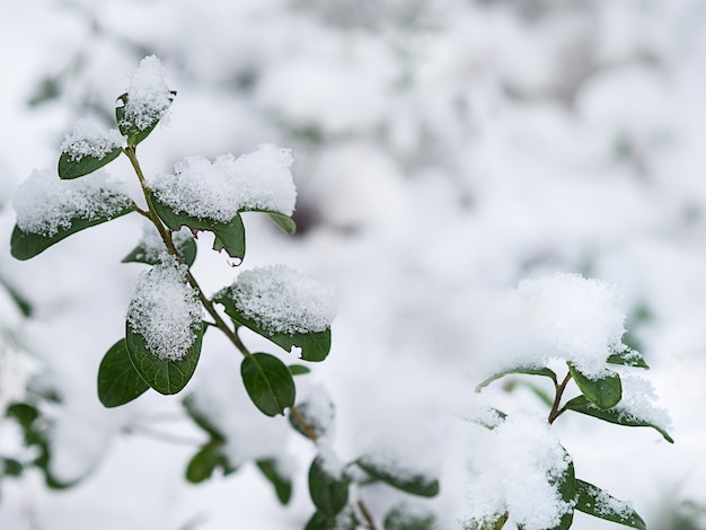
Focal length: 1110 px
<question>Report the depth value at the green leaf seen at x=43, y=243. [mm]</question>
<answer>Approximately 263 millimeters.</answer>
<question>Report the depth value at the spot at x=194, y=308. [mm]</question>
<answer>Approximately 263 millimeters.</answer>
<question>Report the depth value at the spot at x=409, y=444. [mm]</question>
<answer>Approximately 340 millimeters.</answer>
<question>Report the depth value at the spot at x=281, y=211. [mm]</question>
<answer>Approximately 271 millimeters.</answer>
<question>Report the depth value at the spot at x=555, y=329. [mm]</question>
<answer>Approximately 256 millimeters.</answer>
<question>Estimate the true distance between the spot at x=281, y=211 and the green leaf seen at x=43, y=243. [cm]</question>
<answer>Approximately 5.7 centimeters.</answer>
